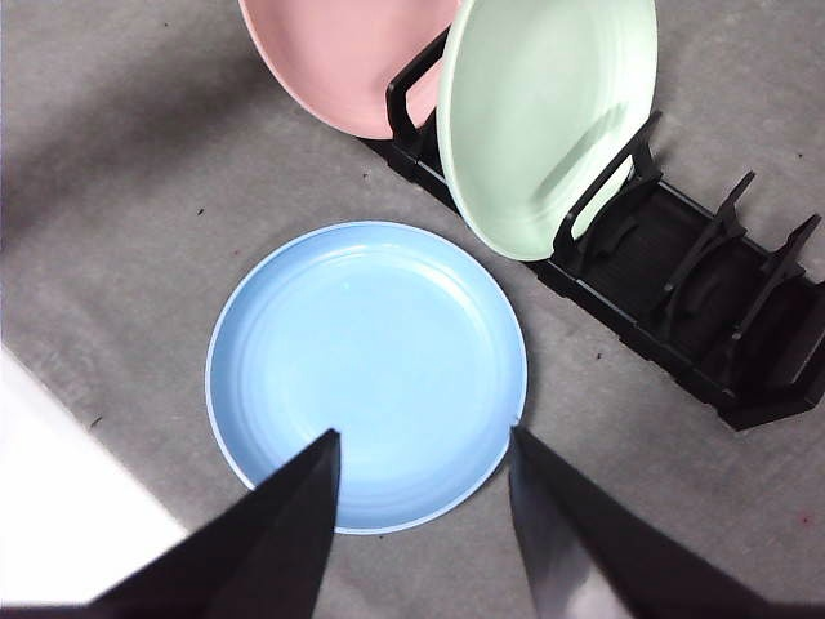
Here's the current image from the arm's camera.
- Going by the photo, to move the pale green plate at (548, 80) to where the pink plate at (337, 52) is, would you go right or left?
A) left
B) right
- A) left
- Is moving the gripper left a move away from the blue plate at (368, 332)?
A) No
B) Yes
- A) No
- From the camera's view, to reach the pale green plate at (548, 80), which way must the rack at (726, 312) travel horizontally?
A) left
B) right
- A) left
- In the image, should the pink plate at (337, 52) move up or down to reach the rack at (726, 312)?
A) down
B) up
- A) down
